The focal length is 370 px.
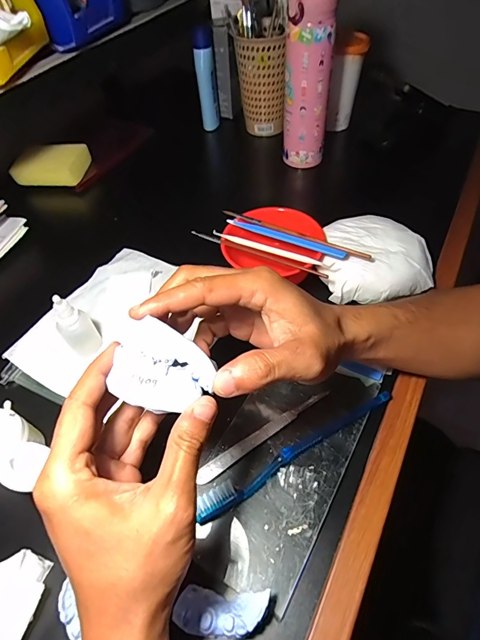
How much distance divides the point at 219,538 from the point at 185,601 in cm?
5.1

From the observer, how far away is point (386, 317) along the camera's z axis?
0.947 ft

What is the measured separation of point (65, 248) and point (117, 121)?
26.5 cm

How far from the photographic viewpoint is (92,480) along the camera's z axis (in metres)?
0.196

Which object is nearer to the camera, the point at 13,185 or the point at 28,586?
the point at 28,586

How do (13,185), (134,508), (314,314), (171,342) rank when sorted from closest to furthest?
(134,508) < (171,342) < (314,314) < (13,185)

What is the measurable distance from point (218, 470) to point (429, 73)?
123.5cm

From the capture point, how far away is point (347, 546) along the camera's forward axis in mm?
271

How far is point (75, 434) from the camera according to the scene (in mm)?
202

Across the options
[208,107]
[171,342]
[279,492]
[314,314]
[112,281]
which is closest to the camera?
[171,342]

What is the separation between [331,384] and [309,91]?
391mm

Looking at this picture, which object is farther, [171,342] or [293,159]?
[293,159]

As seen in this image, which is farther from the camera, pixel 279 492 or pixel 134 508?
pixel 279 492

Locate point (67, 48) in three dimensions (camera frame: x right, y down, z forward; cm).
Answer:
(-20.0, -31.5, 43.4)

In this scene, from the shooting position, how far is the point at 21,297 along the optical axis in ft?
1.886

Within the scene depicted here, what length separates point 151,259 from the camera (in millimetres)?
459

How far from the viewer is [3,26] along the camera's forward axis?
1.116 feet

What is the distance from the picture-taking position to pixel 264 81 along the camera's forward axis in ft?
1.892

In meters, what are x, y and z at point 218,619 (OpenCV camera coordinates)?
(-0.014, 0.192, 0.240)

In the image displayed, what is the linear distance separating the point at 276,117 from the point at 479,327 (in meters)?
0.482

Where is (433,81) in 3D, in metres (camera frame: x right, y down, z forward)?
(0.557, -0.686, 1.075)

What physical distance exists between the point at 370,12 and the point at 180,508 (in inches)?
50.87

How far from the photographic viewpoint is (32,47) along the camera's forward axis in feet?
1.328
